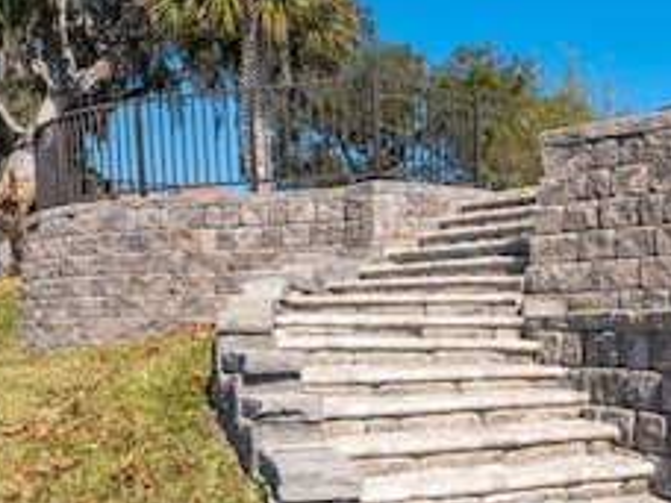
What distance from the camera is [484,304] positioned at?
6.97 metres

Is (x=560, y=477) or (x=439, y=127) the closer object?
(x=560, y=477)

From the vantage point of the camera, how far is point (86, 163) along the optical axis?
498 inches

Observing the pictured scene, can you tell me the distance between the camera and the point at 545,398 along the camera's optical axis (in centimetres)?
540

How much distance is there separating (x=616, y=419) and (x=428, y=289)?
280 cm

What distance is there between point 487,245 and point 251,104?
4256 mm

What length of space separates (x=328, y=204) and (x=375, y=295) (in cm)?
291

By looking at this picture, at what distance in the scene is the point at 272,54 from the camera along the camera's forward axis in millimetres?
16077

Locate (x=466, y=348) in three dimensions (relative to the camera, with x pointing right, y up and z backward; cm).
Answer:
(103, -75, -611)

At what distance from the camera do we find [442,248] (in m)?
8.54

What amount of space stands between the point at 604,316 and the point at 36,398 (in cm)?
464

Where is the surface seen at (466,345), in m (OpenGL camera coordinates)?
(1.03, -0.73, -6.12)

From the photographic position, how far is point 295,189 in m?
10.7

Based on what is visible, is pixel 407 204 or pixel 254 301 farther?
pixel 407 204

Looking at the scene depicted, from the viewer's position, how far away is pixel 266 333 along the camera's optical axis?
5771mm

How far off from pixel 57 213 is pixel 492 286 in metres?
7.25

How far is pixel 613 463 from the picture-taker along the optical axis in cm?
476

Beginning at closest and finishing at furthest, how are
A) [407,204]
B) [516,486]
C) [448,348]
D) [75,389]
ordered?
[516,486] → [448,348] → [75,389] → [407,204]

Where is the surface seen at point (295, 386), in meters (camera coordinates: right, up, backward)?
(-0.20, -0.84, -5.06)

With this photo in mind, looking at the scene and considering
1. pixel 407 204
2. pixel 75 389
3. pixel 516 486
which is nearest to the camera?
pixel 516 486

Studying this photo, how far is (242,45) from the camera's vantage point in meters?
15.8

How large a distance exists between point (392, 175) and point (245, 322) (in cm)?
491

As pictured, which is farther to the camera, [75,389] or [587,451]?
[75,389]
